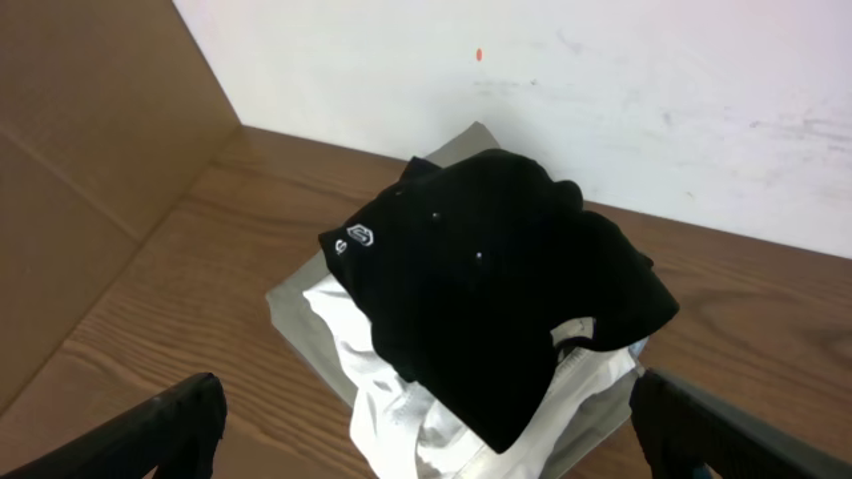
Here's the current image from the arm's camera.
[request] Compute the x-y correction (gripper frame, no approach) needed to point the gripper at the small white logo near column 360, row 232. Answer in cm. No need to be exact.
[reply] The gripper should go 5 cm to the left and 7 cm down.
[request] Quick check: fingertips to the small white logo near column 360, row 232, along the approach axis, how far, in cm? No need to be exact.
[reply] 24 cm more.
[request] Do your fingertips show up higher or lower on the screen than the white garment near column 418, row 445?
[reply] In the photo, the fingertips appear higher than the white garment near column 418, row 445.
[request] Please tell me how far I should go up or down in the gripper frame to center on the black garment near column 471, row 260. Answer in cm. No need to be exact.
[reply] In the end effector's frame, the vertical correction needed to align with the black garment near column 471, row 260 is 8 cm down.
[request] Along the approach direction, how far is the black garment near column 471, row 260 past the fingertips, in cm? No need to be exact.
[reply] 20 cm from the fingertips.
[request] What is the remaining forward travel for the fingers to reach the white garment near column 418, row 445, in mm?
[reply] That'd be 127 mm.
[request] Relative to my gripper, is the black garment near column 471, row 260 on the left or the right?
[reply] Right, judging by the image.
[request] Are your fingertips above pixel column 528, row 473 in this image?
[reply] Yes.
